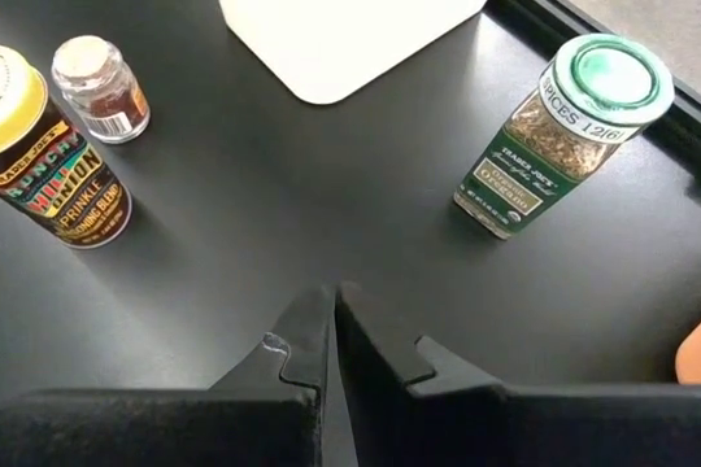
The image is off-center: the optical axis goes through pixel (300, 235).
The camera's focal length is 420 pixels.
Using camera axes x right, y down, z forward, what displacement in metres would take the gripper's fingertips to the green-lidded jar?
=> [0.104, -0.070, 0.047]
